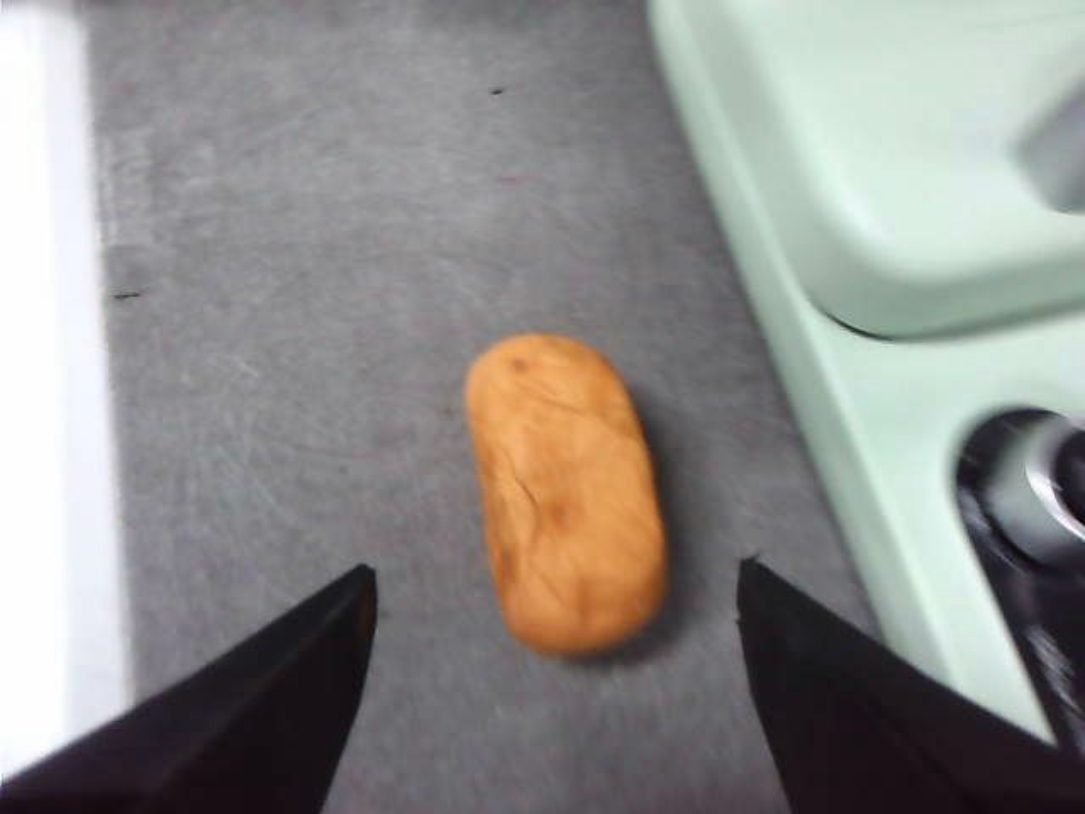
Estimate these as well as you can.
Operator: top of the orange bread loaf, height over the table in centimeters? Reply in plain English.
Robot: It reaches 4.8 cm.
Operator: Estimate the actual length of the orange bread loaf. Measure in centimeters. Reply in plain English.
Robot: My estimate is 9.0 cm.
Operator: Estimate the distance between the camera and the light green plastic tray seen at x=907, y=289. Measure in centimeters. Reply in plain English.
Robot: Roughly 19.3 cm.
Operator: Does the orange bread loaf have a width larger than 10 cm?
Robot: No
